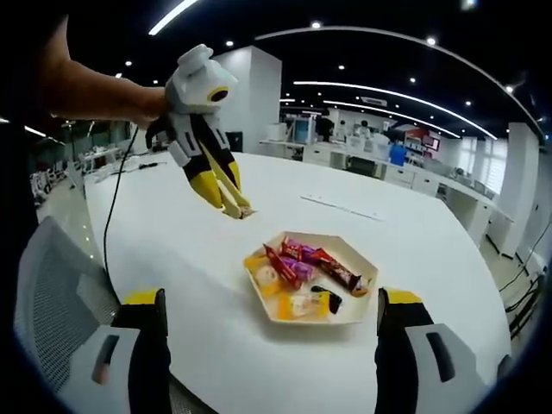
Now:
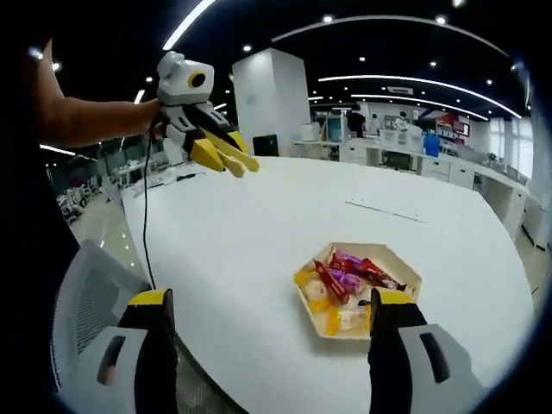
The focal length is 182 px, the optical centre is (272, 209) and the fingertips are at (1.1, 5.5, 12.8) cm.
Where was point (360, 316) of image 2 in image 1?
[314, 302]
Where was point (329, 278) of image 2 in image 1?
[280, 264]
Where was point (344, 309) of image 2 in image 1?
[296, 294]
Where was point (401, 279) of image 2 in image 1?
[355, 269]
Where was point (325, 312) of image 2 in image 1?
[276, 297]
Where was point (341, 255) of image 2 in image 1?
[293, 244]
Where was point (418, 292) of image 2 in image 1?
[374, 283]
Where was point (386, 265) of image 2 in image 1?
[340, 255]
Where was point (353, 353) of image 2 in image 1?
[308, 338]
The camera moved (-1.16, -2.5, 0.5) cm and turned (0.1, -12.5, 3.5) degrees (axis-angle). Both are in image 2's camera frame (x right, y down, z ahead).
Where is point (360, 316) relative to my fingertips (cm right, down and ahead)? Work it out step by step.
In image 1: (314, 302)
Lens distortion: too large to triangulate
Estimated depth ≈ 19.0 cm
Right of the camera ≈ 11.7 cm
Down from the camera ≈ 14.2 cm
Offset = (right, down, depth) − fingertips = (11.7, 14.2, 19.0) − (1.1, 5.5, 12.8) = (10.6, 8.7, 6.2) cm
Between the fingers? no
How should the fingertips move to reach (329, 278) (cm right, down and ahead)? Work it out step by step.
In image 1: (280, 264)
Lens distortion: too large to triangulate
Estimated depth ≈ 24.8 cm
Right of the camera ≈ 8.3 cm
Down from the camera ≈ 10.2 cm
Offset = (right, down, depth) − fingertips = (8.3, 10.2, 24.8) − (1.1, 5.5, 12.8) = (7.2, 4.7, 12.0) cm
Between the fingers? no
